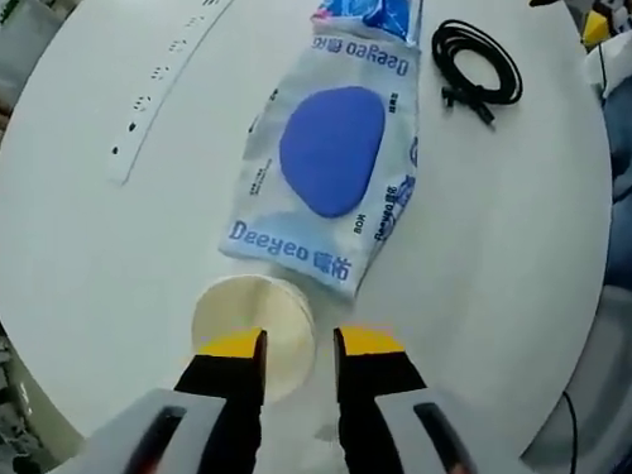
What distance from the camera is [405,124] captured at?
0.642ft

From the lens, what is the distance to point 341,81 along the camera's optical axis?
197mm

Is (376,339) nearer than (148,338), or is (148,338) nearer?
(376,339)

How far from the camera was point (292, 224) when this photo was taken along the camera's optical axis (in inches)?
7.61

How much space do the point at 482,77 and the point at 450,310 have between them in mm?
230

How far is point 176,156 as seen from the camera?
8.53 inches

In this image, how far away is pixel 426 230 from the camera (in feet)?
0.654

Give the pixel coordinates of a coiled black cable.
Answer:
(475, 63)

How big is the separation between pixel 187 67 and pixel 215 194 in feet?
0.510

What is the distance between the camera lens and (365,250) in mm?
191

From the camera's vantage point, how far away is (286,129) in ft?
0.642

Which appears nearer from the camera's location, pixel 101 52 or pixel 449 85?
pixel 449 85

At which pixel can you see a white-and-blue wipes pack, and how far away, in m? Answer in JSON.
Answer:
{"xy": [330, 152], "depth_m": 0.194}

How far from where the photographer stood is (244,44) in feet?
0.716

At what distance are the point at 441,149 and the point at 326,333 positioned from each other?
0.178 metres

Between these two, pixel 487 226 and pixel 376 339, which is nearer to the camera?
pixel 376 339

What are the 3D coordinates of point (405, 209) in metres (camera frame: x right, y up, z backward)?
(0.070, 0.021, -0.201)

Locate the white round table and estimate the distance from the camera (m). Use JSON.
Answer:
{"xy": [77, 228], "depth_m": 0.224}

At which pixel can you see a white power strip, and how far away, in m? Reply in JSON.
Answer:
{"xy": [157, 86], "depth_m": 0.223}

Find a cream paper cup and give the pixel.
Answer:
[254, 320]

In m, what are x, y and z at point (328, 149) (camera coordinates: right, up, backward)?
(0.009, 0.065, -0.194)

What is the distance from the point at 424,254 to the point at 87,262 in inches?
13.53
